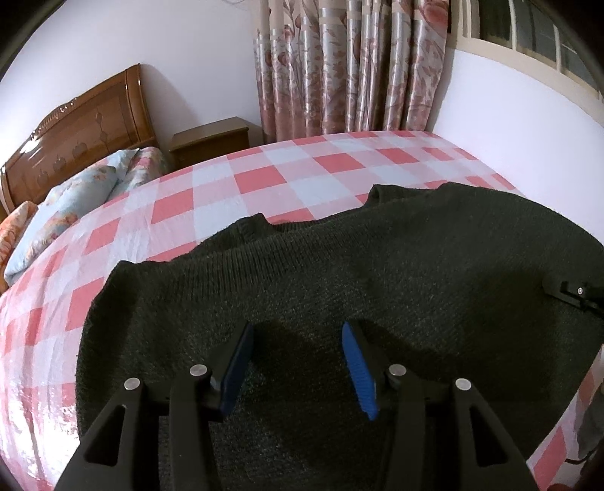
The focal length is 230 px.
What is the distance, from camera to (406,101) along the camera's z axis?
384 millimetres

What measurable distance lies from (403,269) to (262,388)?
0.113m

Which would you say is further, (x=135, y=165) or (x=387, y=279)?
(x=135, y=165)

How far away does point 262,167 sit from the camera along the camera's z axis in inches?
11.44

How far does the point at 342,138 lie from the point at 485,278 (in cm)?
33.6

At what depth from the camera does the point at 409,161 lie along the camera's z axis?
303 millimetres

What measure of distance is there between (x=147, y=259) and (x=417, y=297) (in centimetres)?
22.7

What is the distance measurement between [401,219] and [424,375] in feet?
0.408

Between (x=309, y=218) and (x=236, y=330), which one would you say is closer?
(x=236, y=330)

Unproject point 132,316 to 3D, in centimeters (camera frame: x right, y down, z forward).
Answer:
(-11.8, 3.8, 13.3)

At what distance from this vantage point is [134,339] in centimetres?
12.1

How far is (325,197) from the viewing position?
0.777ft

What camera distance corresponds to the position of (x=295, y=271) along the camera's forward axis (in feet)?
0.483

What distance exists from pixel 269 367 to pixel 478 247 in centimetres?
17.8

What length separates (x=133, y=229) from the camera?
223mm

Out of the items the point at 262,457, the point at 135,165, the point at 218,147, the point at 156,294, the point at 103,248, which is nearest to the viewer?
the point at 262,457

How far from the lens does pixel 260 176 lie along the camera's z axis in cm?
27.4

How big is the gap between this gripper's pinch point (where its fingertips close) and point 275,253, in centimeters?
5.1

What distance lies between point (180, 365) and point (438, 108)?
2.133ft

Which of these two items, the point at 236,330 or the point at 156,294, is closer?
the point at 236,330

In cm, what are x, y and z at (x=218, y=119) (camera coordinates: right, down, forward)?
(-53.3, -97.7, 128.6)

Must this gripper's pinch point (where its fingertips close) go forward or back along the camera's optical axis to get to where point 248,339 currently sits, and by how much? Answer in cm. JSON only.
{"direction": "back", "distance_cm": 2.7}

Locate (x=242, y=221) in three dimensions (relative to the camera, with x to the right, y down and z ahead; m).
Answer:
(-0.047, -0.036, 0.190)

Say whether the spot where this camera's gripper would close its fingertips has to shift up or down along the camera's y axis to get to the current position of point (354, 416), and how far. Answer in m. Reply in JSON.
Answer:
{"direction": "down", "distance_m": 0.038}

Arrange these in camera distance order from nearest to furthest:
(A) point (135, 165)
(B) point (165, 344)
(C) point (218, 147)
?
(B) point (165, 344) < (A) point (135, 165) < (C) point (218, 147)

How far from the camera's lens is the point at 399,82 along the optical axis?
1.124 ft

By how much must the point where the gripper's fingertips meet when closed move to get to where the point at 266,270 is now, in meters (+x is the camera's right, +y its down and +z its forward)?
(-0.020, -0.030, 0.017)
